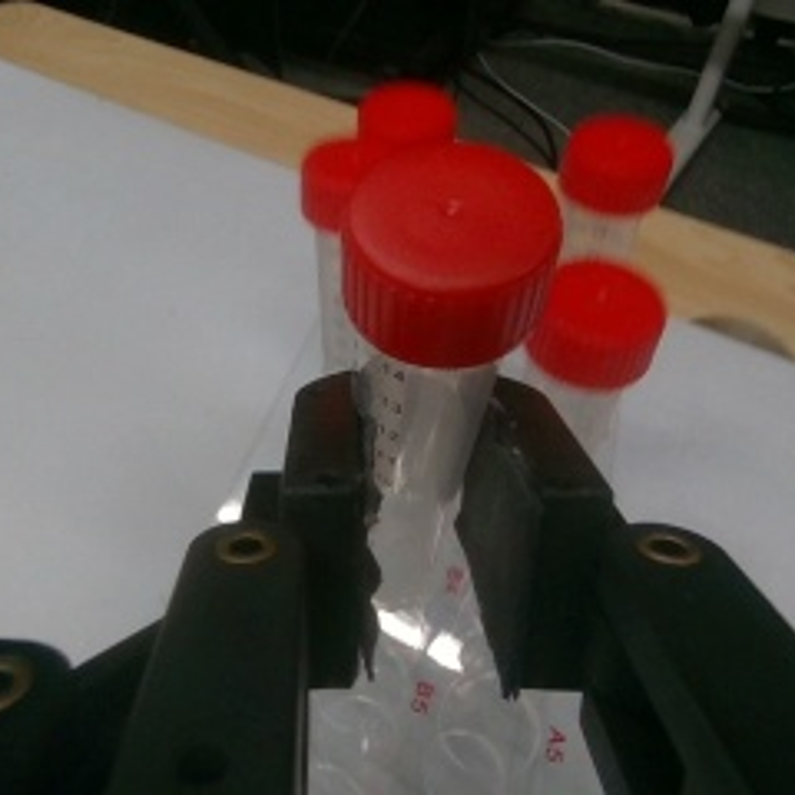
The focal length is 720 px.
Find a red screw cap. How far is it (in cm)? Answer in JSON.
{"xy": [614, 173], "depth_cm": 13.8}
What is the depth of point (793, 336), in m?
0.309
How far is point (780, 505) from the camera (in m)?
0.235
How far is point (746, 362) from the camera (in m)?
0.276
